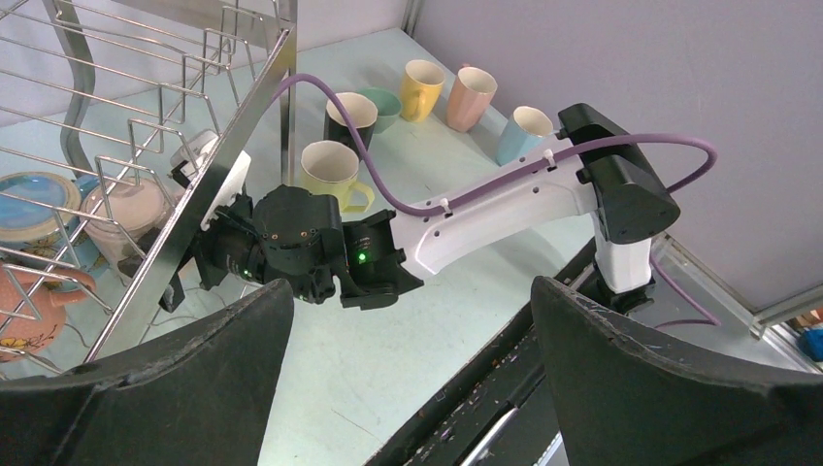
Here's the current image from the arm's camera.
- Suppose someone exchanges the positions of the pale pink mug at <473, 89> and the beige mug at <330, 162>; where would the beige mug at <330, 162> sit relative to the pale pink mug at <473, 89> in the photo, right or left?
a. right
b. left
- a. right
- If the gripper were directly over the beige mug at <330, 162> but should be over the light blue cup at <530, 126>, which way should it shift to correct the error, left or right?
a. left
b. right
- b. right
